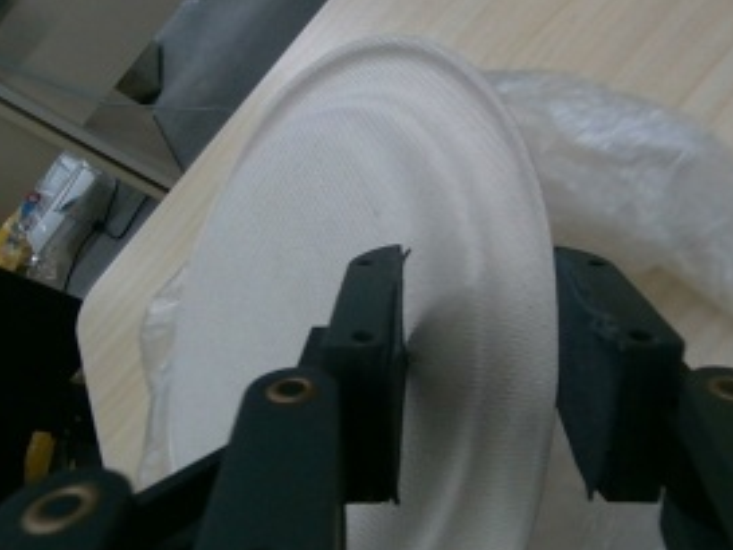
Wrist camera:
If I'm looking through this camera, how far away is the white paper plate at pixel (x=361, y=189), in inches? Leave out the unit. 6.0
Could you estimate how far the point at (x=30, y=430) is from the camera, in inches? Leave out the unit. 52.7
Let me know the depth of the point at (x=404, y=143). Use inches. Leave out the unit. 5.5
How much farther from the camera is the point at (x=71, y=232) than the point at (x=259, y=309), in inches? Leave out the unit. 69.8
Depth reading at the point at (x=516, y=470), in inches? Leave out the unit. 3.6
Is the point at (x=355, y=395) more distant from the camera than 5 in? nope
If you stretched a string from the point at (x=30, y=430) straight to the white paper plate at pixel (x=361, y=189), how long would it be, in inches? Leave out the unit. 56.1
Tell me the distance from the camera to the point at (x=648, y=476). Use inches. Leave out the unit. 3.0
